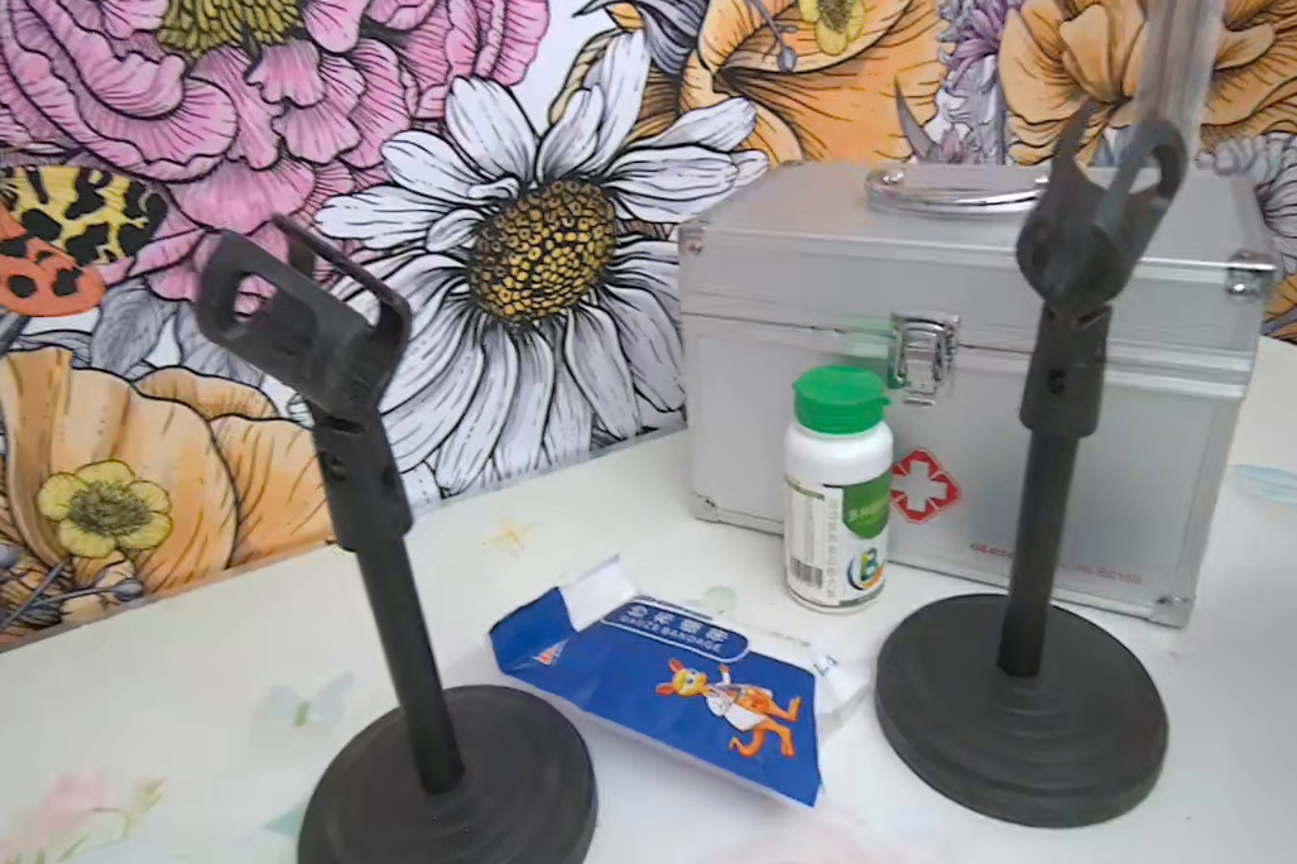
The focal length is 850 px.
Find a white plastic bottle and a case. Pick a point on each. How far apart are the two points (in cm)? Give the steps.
White plastic bottle: pixel (835, 533), depth ≈ 40.5 cm
Case: pixel (842, 265), depth ≈ 40.0 cm
Gap across the image ≈ 11.8 cm
Depth gap = 40.5 - 40.0 = 0.5 cm
Straight-line distance = √(gap across the image² + depth gap²) = √(11.8² + 0.5²) = 11.8 cm
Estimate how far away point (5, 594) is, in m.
0.472
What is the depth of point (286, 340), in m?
0.237
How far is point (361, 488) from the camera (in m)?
0.261
